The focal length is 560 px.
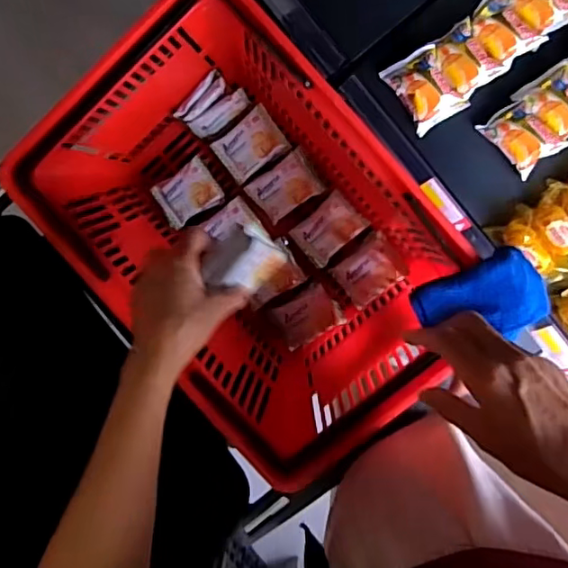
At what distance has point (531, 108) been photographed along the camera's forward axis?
2.656ft

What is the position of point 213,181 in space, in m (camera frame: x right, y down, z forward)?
(-0.103, -0.150, 0.796)

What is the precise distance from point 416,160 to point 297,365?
35.5cm

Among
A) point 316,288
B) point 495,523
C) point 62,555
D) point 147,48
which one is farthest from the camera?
point 316,288

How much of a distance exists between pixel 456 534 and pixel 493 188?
534mm

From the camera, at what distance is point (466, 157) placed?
0.851 meters

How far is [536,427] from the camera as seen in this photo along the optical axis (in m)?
0.386

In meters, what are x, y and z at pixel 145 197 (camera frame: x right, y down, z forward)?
(-0.208, -0.131, 0.815)

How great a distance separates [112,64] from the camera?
1.846 feet

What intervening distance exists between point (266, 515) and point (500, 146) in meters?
0.602

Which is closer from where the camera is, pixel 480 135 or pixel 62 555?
pixel 62 555

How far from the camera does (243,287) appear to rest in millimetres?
552

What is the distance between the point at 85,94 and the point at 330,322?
0.455 meters

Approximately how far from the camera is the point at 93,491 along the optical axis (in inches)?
16.01

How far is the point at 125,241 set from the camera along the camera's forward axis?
0.699m

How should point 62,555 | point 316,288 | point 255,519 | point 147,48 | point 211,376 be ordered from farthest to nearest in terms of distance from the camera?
point 316,288 → point 255,519 → point 211,376 → point 147,48 → point 62,555

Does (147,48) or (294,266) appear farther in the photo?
(294,266)

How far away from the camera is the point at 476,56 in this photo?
782 mm

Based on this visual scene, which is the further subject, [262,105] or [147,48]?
[262,105]

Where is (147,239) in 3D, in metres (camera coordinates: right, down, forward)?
(-0.185, -0.061, 0.738)

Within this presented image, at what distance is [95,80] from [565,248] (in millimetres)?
680

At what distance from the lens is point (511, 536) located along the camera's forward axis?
49.2cm

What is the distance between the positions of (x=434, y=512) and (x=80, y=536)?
30.4 centimetres
